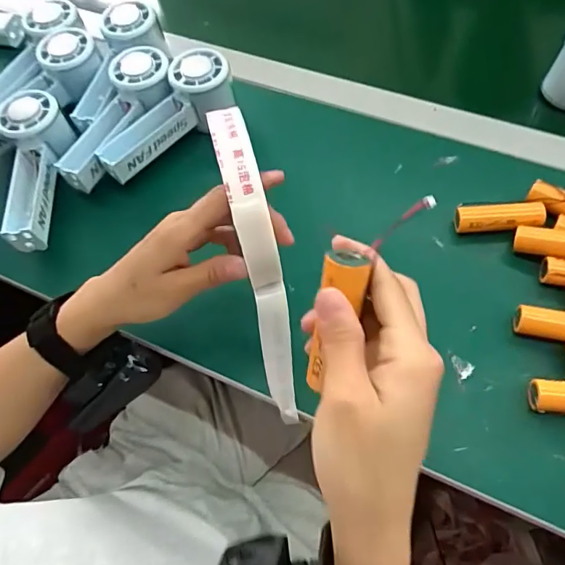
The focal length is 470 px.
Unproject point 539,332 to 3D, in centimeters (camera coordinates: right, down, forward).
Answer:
(19.6, 3.9, 34.1)

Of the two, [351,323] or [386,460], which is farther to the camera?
[351,323]

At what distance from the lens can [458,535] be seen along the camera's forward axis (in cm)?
74.2

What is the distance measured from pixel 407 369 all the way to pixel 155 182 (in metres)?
0.369

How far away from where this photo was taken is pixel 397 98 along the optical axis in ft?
1.579

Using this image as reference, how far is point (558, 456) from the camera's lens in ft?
1.025

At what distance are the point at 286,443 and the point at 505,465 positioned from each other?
27.8 centimetres

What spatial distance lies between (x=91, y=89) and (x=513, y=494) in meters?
0.520

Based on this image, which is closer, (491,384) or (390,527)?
(390,527)

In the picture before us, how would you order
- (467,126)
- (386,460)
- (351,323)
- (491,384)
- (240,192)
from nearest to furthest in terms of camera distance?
1. (386,460)
2. (351,323)
3. (240,192)
4. (491,384)
5. (467,126)

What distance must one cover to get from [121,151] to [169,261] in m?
0.202

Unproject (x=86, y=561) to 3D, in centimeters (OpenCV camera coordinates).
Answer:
(-10.3, 14.8, 25.3)

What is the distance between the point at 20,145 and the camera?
1.450ft

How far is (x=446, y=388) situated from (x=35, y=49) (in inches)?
19.74

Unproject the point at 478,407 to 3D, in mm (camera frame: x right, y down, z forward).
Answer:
(145, 93, 334)

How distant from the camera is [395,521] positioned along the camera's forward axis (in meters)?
0.186

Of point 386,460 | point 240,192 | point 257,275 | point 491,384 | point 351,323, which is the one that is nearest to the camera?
point 386,460

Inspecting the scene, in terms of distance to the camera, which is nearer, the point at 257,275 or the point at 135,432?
the point at 257,275

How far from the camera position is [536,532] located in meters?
0.707

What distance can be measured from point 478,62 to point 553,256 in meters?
0.806

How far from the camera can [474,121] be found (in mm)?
464

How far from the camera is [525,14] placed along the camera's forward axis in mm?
870

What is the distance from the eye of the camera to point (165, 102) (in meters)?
0.459
